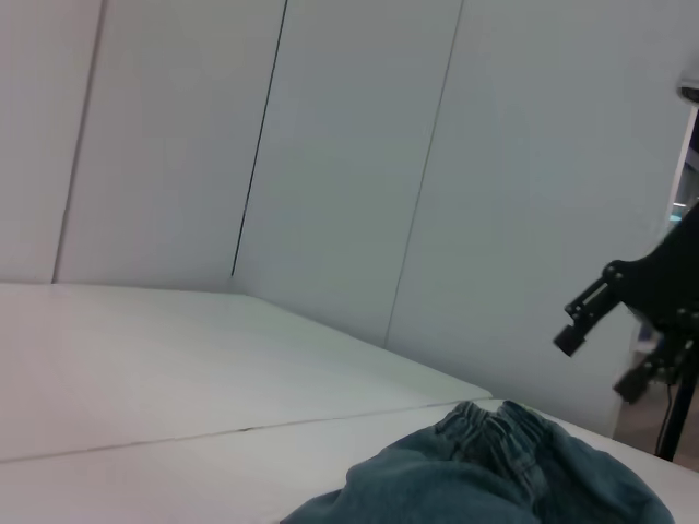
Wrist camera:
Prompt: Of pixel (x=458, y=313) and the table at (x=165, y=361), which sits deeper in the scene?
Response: pixel (x=458, y=313)

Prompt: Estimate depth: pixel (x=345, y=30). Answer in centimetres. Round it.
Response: 121 centimetres

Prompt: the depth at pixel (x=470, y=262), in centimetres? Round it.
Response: 106 centimetres

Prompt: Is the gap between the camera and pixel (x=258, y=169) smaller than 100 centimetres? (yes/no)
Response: no

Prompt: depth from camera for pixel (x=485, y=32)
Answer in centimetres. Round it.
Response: 106 centimetres

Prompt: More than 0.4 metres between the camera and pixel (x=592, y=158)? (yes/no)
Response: yes

